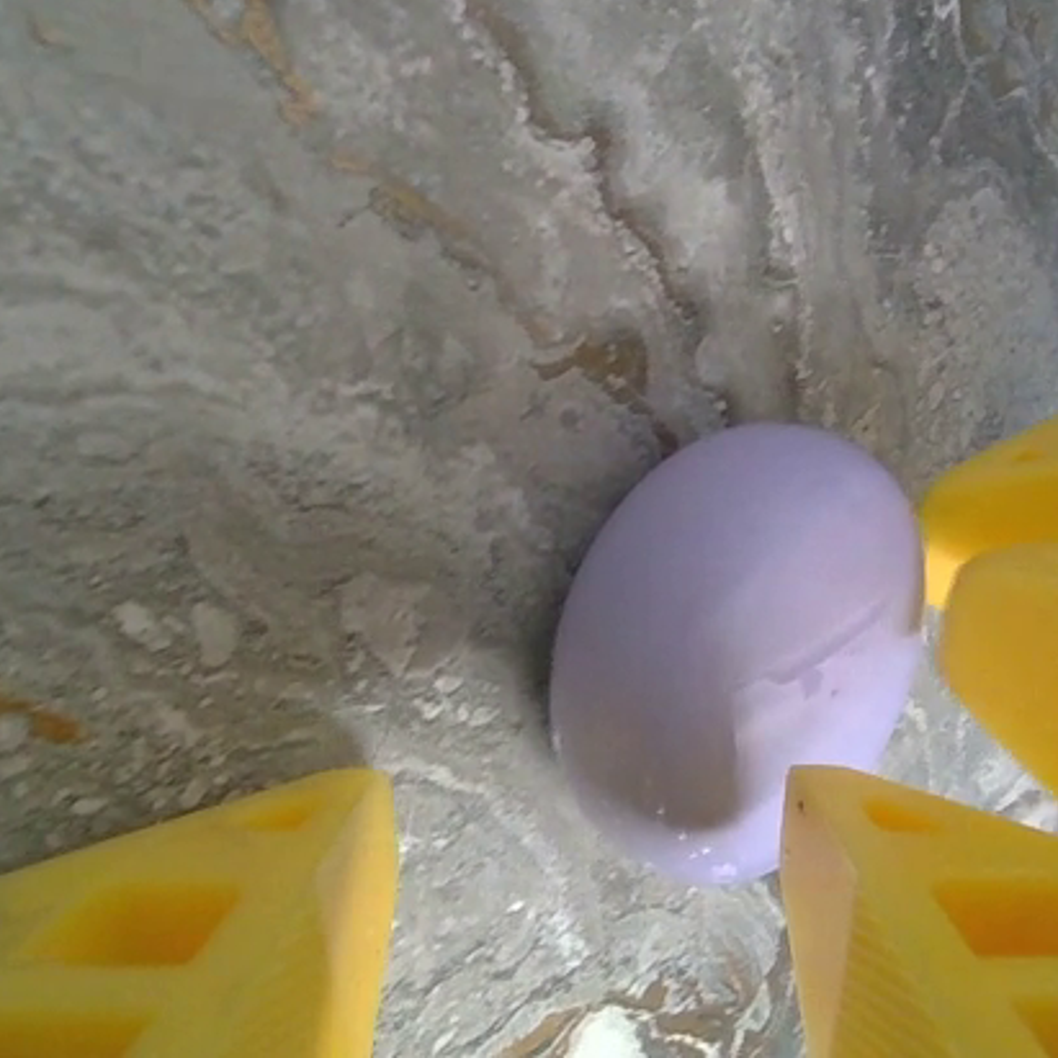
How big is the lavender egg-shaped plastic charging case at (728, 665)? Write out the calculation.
True size ≈ 4.7 cm
Opposite edges: (644, 861), (830, 433)
Size in pixels = sqrt((830 - 644)^2 + (861 - 433)^2) = 467 px
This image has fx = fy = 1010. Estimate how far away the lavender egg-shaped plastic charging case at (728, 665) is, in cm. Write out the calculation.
Distance = focal length * true size / size in pixels = 1010 * 4.7 / 467 = 10.2 cm
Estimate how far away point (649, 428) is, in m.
0.107
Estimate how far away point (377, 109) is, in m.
0.079
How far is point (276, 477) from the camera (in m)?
0.080
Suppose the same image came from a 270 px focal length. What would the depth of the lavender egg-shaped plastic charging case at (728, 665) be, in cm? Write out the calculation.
Distance = focal length * true size / size in pixels = 270 * 4.7 / 467 = 2.7 cm
